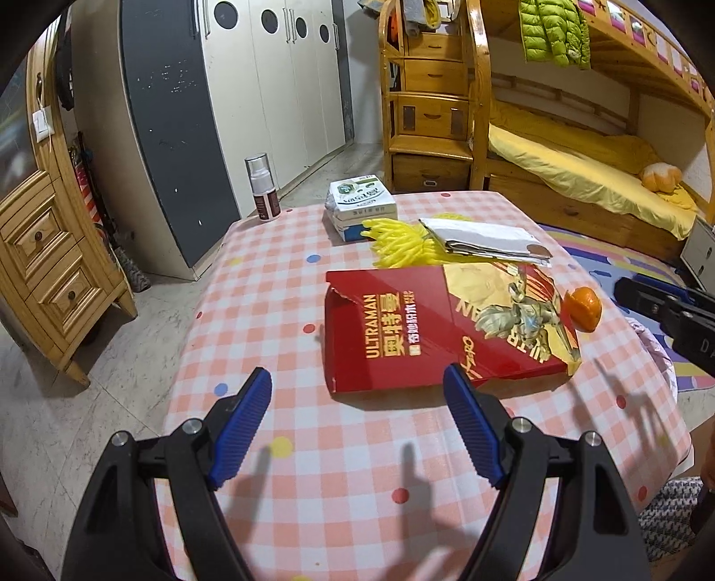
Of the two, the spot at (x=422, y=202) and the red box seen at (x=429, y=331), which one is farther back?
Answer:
the spot at (x=422, y=202)
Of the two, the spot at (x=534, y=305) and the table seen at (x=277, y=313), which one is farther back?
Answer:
the table seen at (x=277, y=313)
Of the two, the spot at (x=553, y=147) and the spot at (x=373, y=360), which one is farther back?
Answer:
the spot at (x=553, y=147)
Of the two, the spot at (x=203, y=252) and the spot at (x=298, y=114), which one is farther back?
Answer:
the spot at (x=298, y=114)
